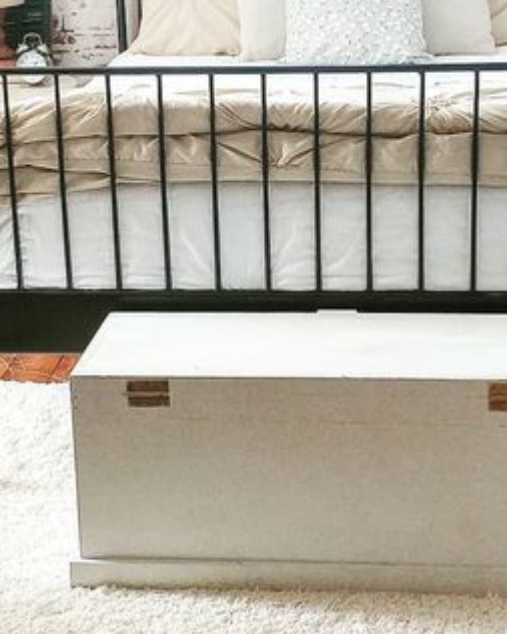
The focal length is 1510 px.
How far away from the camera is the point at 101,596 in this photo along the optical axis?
2.75 metres

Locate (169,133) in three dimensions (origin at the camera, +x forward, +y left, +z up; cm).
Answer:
(299, 17, 37)

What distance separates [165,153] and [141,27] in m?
1.69

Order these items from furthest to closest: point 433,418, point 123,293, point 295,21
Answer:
point 295,21
point 123,293
point 433,418

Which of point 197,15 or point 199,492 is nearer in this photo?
point 199,492

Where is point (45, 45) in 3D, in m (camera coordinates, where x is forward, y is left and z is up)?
(5.08, 0.71, 0.92)

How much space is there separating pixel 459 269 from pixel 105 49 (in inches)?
99.8

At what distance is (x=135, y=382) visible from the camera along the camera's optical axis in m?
2.65

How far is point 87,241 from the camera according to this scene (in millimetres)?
3086

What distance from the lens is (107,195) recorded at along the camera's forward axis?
10.0 ft

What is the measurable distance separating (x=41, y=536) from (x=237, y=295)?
0.61 meters

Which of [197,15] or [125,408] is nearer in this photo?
[125,408]

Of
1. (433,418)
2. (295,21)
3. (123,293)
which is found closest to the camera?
(433,418)

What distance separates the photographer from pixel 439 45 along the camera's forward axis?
4.26 m

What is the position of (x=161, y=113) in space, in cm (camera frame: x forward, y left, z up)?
(295, 18, 40)

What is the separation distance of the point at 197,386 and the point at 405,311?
58cm

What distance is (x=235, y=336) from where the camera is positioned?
2845 millimetres

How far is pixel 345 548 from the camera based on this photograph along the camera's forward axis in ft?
8.89

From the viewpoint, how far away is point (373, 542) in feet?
8.85

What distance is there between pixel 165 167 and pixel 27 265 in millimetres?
378

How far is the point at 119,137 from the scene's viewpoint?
118 inches

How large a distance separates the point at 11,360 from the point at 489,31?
5.45 feet
